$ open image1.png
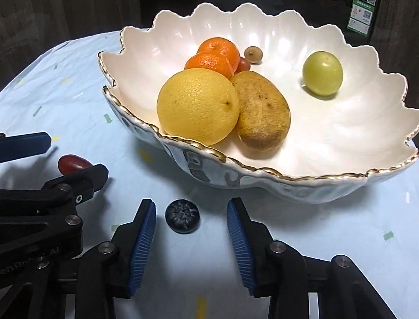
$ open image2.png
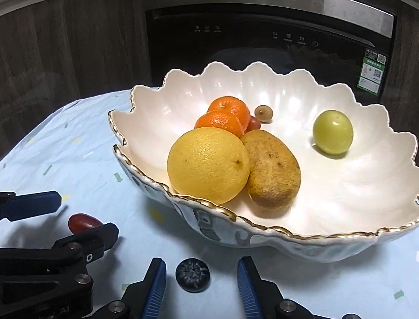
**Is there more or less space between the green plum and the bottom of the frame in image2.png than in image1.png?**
Less.

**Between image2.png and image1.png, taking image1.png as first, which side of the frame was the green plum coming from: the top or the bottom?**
The top.

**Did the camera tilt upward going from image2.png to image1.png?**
No.

